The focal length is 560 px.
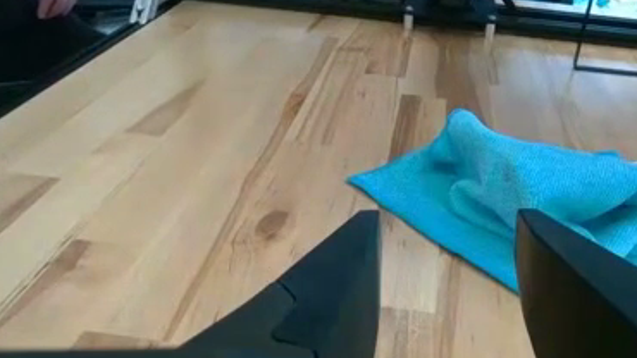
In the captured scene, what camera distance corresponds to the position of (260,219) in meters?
0.382

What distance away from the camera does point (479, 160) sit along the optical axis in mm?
353

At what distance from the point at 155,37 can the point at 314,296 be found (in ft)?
2.109

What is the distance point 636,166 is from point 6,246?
0.386m

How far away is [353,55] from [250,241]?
13.08 inches

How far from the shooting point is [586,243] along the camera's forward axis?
8.4 centimetres

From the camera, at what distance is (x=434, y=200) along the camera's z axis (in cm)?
39.3

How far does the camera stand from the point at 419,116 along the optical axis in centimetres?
50.8

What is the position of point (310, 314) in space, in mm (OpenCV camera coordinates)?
(-1, 16, 67)

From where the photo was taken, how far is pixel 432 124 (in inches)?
19.52

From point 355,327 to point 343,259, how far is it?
1.0 centimetres

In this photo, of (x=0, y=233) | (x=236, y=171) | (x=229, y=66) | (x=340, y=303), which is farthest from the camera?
(x=229, y=66)

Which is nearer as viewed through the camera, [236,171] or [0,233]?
[0,233]

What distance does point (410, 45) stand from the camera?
0.664 metres

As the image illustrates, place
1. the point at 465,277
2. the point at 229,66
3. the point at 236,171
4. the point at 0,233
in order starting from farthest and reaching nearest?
1. the point at 229,66
2. the point at 236,171
3. the point at 0,233
4. the point at 465,277

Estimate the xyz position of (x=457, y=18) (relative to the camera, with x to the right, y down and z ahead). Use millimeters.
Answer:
(181, -211, 700)

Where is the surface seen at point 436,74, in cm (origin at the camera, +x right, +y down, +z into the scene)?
(12.9, -11.4, 59.0)

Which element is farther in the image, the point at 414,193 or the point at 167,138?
the point at 167,138

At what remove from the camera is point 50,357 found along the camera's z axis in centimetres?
3.9

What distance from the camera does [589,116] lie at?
0.515m

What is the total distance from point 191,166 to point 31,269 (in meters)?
0.128

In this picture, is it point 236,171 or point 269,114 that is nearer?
point 236,171

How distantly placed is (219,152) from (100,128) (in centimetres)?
10.5
